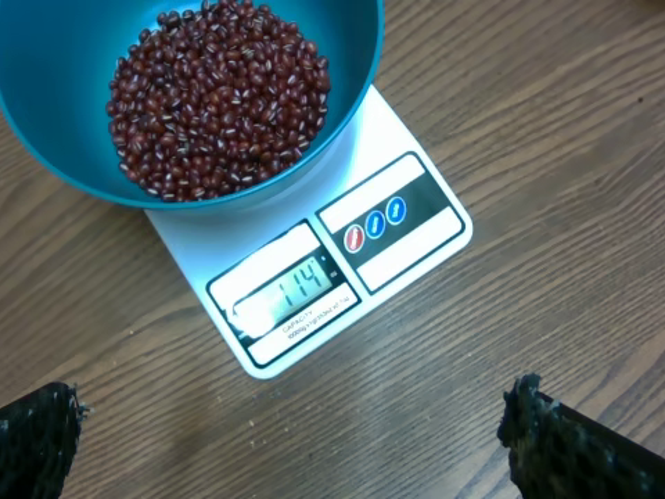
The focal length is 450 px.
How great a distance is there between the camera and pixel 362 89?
0.18 metres

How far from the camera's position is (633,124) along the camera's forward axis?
0.966 ft

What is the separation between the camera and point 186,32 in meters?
0.25

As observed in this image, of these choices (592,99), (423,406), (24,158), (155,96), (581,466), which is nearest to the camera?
(581,466)

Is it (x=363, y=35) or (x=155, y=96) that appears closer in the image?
(x=363, y=35)

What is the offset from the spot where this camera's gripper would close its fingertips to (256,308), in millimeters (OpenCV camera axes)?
(-33, -2, 149)

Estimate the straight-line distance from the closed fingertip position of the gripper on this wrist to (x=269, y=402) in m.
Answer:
0.17

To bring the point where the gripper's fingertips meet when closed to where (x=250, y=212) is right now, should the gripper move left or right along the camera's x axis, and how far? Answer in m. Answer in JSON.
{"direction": "left", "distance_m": 0.038}

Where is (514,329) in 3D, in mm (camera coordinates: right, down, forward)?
(104, 46, 266)

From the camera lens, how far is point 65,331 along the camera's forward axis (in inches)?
10.02

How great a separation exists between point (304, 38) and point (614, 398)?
0.866 feet

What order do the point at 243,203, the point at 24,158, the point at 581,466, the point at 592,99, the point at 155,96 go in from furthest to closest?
the point at 592,99, the point at 24,158, the point at 155,96, the point at 243,203, the point at 581,466

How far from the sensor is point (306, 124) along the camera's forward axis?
0.23 metres

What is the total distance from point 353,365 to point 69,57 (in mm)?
222

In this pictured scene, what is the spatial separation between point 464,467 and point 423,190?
0.505 feet

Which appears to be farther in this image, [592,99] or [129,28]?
[592,99]

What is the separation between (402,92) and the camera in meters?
0.29

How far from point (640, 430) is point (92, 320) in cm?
31.6

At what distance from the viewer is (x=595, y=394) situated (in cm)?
26.0

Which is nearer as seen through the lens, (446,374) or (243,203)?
(243,203)

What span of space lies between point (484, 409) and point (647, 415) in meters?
0.09

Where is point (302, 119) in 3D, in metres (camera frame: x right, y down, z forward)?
(-0.016, -0.067, 0.233)

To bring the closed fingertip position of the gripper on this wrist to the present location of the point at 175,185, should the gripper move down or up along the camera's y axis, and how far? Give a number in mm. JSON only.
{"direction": "up", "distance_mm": 66}

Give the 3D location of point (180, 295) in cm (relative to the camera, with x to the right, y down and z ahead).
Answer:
(-9.0, 2.8, 26.2)

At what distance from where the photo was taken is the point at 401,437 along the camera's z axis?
0.823 feet

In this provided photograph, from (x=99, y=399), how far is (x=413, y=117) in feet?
0.84

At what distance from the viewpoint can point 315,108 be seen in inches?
9.32
